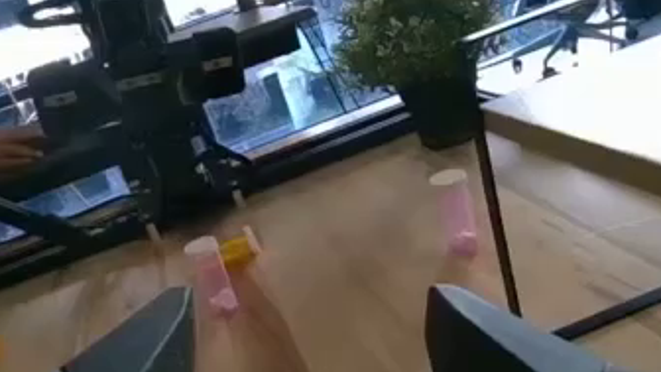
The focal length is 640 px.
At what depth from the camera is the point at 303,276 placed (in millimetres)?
536

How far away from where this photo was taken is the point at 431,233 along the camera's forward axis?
0.55 meters

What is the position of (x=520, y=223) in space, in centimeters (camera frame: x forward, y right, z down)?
(52.0, 14.7, 3.0)

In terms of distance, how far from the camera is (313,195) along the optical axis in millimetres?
702

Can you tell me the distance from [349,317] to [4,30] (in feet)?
11.91

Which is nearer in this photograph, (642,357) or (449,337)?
(449,337)

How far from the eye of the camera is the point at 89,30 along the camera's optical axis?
1.943 feet

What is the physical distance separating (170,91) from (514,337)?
543 millimetres

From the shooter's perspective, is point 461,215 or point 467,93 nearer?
point 461,215

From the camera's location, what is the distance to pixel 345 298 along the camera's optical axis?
1.589ft

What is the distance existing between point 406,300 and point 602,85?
21.5 cm

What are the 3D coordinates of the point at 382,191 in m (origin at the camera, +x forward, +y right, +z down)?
(0.656, 0.051, 0.006)

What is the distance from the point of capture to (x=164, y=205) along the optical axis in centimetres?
73.3

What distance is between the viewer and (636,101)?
0.27 metres

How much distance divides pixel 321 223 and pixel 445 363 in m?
0.53

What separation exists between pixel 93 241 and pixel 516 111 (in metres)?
0.58

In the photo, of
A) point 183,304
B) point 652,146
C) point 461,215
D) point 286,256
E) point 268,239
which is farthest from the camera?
point 268,239

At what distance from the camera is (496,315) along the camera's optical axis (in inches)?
3.72

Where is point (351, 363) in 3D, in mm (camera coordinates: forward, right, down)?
(410, 12, 113)

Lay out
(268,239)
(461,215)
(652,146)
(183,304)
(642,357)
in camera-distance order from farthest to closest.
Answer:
1. (268,239)
2. (461,215)
3. (642,357)
4. (652,146)
5. (183,304)

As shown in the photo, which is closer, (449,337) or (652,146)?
(449,337)

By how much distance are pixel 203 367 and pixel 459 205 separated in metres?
0.23

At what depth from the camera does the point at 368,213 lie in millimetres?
616
